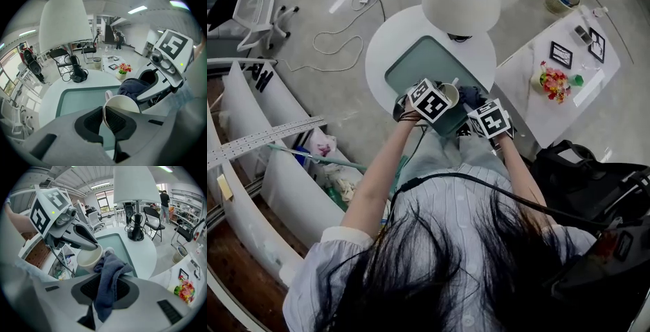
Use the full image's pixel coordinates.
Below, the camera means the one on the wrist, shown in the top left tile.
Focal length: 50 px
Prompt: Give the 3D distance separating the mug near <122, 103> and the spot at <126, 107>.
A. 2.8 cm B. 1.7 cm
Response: B

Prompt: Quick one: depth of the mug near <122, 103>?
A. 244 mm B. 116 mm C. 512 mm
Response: B

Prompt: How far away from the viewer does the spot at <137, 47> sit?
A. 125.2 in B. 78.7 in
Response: A

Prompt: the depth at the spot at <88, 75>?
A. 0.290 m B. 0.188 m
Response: A

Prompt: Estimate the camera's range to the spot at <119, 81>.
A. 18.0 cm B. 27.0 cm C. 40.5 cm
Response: B

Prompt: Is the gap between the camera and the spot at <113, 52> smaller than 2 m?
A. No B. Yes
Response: A

